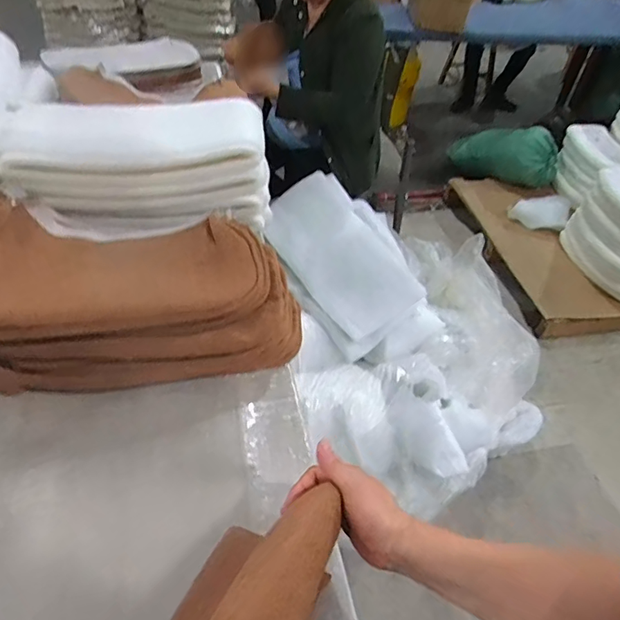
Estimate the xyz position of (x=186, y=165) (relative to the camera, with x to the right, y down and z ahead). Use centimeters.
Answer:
(-22.8, -26.7, 89.6)

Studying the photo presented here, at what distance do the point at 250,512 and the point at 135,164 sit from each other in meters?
0.640

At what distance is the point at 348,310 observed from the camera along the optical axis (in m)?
1.351

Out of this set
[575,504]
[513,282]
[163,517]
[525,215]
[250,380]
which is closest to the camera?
[163,517]

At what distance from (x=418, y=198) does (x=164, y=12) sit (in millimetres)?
1475

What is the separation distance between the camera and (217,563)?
58.2 cm

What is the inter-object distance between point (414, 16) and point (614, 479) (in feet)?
6.415

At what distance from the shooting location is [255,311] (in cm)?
76.6

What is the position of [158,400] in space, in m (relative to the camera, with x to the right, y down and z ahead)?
(-0.236, 0.141, 0.755)

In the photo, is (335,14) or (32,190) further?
(335,14)

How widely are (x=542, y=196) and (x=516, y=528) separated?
1534mm

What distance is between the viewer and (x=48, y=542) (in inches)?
23.78

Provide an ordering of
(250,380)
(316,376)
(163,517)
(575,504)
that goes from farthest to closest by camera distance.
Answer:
(575,504) → (316,376) → (250,380) → (163,517)

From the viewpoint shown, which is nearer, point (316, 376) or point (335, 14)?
point (316, 376)

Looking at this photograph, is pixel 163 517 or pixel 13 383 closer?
pixel 163 517

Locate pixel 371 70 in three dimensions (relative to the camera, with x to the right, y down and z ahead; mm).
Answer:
(196, -756, 1530)

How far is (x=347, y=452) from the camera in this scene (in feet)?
3.664

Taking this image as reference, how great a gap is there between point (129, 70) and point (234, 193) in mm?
841

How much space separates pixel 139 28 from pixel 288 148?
120.2cm

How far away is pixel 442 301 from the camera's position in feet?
5.538

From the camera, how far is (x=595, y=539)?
1.316 m

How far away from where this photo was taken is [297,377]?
1141mm

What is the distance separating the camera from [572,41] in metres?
2.245
